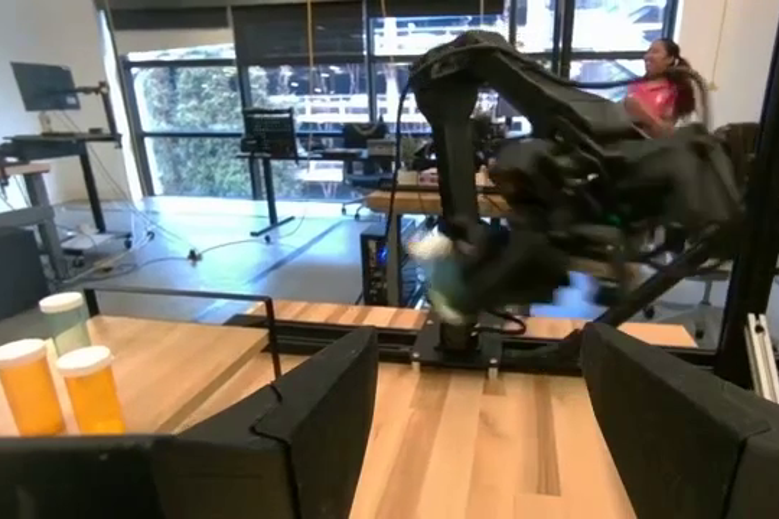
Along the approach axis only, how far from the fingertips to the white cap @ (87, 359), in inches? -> Along the gripper's pointing direction, the white cap @ (87, 359) lies ahead of the fingertips by 5.8 in.
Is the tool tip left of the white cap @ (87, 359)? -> no
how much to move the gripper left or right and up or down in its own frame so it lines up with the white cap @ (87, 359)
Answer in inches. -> The sideways and vertical offset from the gripper's axis to the white cap @ (87, 359) is 8.8 in left and 3.8 in down.
